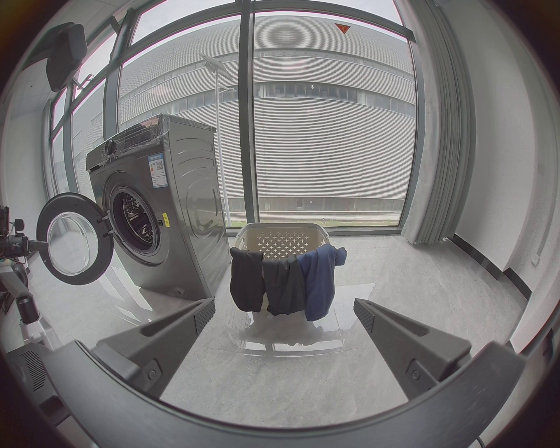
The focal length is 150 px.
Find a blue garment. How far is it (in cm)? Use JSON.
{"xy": [318, 263], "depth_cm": 48.8}
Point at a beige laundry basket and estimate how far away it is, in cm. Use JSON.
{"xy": [281, 240], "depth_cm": 77.0}
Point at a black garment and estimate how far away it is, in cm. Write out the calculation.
Position in the image: (284, 282)
Edges: (265, 288), (305, 283)
Size in pixels = sqrt((305 - 265)**2 + (288 - 283)**2) = 40 px
True size ~ 14.2 cm
Distance from the camera = focal length * true size / size in pixels = 150 * 14.2 / 40 = 53.2 cm
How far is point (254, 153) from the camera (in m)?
1.085
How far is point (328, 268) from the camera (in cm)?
48.6
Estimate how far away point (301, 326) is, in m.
0.589
